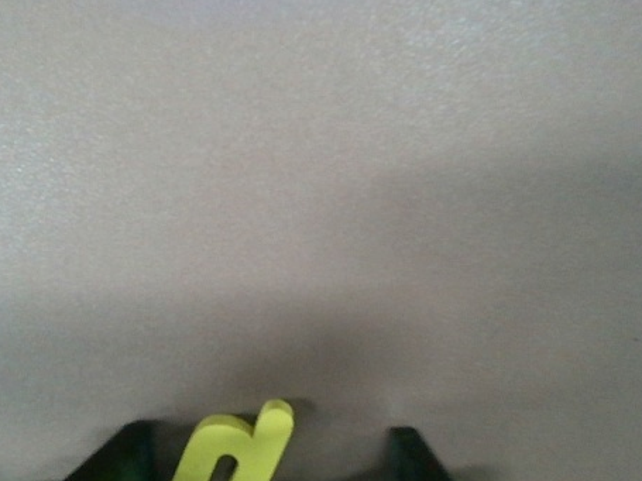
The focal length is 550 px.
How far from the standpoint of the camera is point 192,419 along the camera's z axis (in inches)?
5.57

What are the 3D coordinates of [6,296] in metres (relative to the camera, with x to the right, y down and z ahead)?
(-0.081, 0.015, 0.138)

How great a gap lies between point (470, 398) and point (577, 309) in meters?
0.036

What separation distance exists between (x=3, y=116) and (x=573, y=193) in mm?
143

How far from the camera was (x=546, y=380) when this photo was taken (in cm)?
14.2

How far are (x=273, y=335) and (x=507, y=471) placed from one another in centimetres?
7.2

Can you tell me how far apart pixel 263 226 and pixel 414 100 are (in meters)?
0.048

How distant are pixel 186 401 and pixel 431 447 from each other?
0.065 metres

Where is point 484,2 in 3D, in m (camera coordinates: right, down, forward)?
(0.039, -0.058, 0.134)

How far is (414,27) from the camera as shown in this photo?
0.134 m

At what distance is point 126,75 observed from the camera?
0.437 ft

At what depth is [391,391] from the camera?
142 mm

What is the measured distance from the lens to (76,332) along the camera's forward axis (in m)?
0.139

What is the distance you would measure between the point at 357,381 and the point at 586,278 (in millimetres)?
64

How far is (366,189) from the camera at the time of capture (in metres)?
0.137

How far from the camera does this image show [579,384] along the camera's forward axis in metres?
0.143

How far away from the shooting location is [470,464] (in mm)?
144

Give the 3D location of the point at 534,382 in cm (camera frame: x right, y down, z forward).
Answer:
(5.5, 3.7, 14.2)
